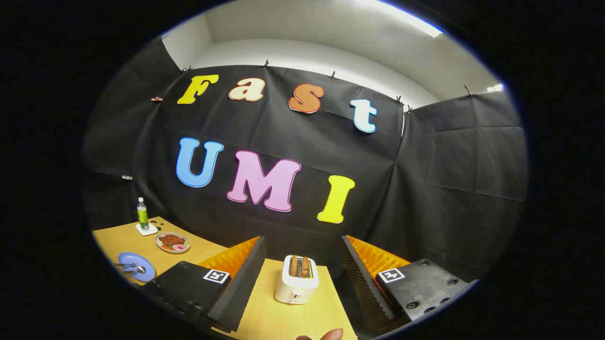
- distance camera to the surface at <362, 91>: 88.3 centimetres
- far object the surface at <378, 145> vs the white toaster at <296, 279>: The surface at <378, 145>
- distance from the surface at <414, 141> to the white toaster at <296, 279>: 106.2 centimetres
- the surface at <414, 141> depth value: 81.2 centimetres
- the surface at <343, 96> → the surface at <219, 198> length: 105.0 centimetres
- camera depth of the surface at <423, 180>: 71.4 centimetres
